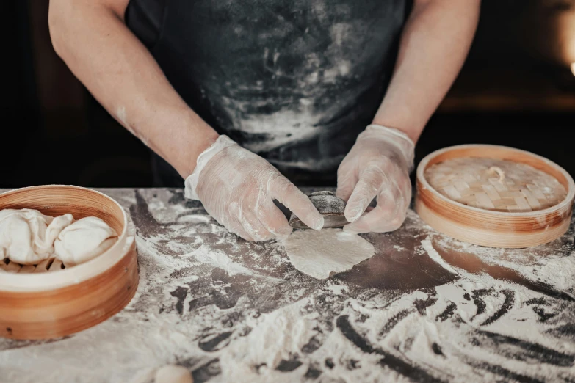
Which is bigger in real life, the ball of dough @ x=84, y=241 or the raw dough @ x=326, y=251? Answer: The raw dough
Now determine: the ball of dough @ x=84, y=241 or the woven bamboo lid @ x=495, y=184, which is farther from the camera? Answer: The woven bamboo lid
how wide would u say the transparent plastic glove @ x=247, y=193 is
(Unit: inches) Answer: 3.5 inches
The transparent plastic glove @ x=247, y=193 — depth in inches? Answer: 34.2 inches
What's the depth to the raw dough @ x=326, y=251 in inches? Answer: 34.5 inches
Quick question, how long is the woven bamboo lid @ x=495, y=184 in inches? Answer: 6.9 inches
